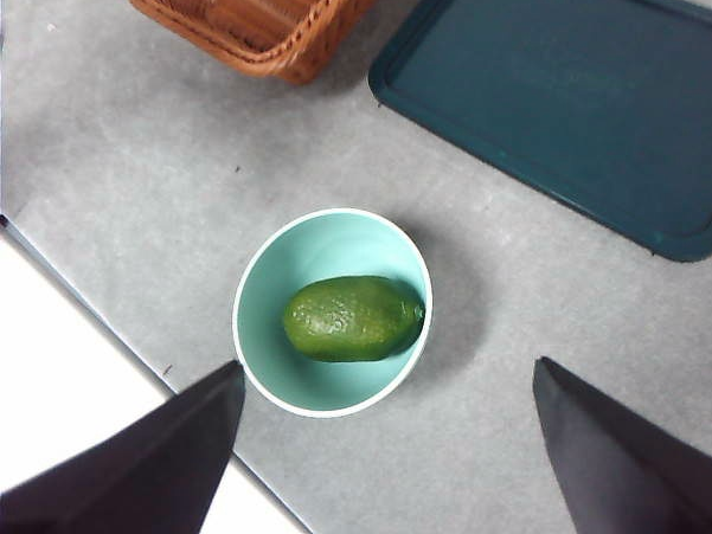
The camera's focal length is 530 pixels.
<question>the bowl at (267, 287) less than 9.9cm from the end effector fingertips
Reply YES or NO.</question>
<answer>NO</answer>
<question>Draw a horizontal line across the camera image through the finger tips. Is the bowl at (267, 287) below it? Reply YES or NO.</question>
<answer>NO</answer>
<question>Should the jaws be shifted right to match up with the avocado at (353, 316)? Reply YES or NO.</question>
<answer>NO</answer>
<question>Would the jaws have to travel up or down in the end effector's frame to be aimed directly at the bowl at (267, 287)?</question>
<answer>down</answer>
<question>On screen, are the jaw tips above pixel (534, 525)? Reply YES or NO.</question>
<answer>YES</answer>
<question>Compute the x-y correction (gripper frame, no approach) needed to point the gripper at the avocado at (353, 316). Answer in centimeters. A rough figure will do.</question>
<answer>2 to the left, 7 down</answer>
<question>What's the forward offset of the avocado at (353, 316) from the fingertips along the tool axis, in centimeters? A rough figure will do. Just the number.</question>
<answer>16</answer>
